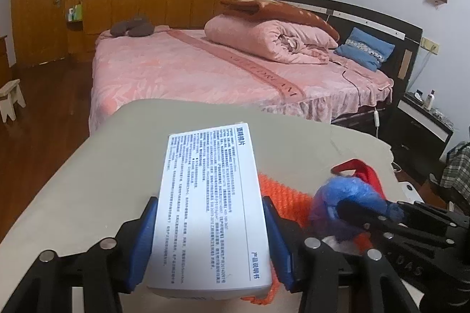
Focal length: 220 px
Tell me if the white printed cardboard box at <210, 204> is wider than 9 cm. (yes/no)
no
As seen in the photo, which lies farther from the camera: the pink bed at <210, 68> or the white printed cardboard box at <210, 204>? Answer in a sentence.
The pink bed lies farther out.
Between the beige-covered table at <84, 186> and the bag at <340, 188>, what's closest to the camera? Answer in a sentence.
The bag is nearer the lens.
